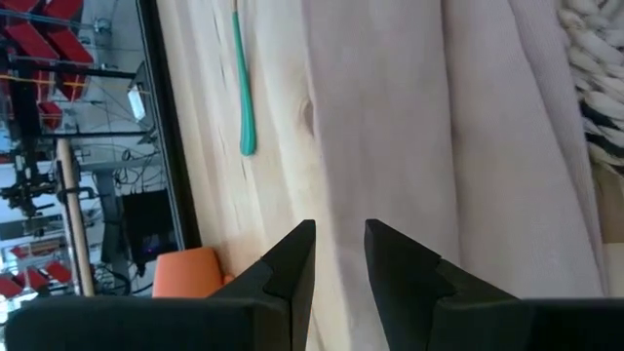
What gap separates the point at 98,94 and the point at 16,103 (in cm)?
112.8

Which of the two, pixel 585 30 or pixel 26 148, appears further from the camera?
pixel 26 148

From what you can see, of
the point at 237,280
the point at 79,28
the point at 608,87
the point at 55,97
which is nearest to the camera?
the point at 237,280

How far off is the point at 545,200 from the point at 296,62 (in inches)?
6.29

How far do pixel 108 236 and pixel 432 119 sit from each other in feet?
8.42

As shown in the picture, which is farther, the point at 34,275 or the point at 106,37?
the point at 106,37

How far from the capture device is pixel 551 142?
0.11 metres

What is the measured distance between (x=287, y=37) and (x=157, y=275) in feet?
0.82

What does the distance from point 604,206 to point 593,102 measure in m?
0.04

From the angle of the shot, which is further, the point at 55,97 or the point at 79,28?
the point at 79,28

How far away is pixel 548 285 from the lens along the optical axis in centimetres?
11.6

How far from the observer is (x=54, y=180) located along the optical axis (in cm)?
208.0

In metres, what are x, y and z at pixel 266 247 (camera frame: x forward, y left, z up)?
(0.264, 0.040, -0.057)

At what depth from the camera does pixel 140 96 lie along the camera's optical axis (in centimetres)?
262.8

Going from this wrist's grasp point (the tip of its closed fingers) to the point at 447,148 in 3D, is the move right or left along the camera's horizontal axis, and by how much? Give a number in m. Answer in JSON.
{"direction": "right", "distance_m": 0.044}

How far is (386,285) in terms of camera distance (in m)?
0.09

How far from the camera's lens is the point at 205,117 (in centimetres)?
32.2

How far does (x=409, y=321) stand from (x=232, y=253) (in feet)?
0.87

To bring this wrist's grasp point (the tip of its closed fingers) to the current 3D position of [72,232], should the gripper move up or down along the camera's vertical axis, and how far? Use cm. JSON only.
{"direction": "down", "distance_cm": 29.5}

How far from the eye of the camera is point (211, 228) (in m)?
0.34

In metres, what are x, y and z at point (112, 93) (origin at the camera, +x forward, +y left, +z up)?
(3.042, 1.963, 0.831)

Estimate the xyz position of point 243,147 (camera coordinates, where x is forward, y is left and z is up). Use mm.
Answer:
(266, 60, 26)

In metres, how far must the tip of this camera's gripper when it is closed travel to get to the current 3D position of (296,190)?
0.12

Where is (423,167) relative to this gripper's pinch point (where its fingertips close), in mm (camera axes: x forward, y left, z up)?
(21, -35, 24)

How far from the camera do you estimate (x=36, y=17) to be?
3188mm

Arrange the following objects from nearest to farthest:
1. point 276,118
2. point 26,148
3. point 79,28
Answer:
point 276,118 < point 26,148 < point 79,28

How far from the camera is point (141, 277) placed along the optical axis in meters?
2.25
